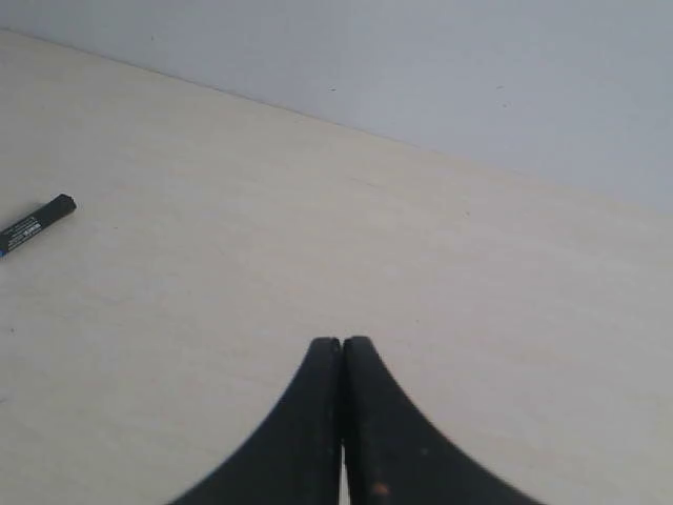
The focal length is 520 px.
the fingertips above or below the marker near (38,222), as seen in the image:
below
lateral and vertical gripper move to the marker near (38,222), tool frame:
left by 21 centimeters / down by 5 centimeters
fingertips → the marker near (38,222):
34 centimeters
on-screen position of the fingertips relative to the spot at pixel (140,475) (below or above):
above
